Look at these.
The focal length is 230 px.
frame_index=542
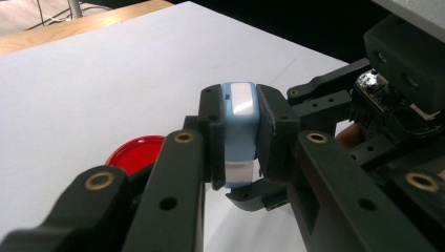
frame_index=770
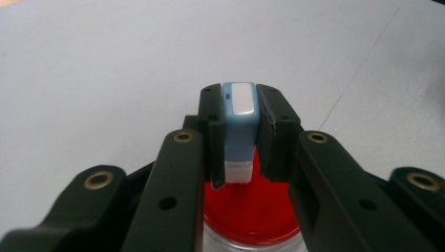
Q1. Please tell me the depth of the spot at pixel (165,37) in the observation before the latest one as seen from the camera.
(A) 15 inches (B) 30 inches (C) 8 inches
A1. (A) 15 inches

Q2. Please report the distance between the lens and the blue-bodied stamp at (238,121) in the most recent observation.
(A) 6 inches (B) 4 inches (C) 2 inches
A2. (B) 4 inches

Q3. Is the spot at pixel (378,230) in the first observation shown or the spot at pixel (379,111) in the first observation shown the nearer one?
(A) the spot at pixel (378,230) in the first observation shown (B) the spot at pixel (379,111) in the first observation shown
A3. (A) the spot at pixel (378,230) in the first observation shown

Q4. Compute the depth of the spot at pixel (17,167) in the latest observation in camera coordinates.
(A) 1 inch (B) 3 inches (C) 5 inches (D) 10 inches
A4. (C) 5 inches

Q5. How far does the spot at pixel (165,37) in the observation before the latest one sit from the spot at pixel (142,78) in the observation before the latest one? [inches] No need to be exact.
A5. 5 inches

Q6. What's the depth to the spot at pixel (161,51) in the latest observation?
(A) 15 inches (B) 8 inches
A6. (B) 8 inches

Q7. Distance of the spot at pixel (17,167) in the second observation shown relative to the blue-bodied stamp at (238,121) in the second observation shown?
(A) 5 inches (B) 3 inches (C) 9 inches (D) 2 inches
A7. (A) 5 inches

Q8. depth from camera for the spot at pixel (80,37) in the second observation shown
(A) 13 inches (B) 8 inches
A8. (B) 8 inches

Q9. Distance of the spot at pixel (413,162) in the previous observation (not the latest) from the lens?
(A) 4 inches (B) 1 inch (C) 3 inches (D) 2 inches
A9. (A) 4 inches

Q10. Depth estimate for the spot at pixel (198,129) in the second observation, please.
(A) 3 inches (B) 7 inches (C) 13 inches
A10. (A) 3 inches

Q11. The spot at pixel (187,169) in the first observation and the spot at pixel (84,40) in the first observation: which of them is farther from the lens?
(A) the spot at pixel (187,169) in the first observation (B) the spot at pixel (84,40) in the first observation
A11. (B) the spot at pixel (84,40) in the first observation

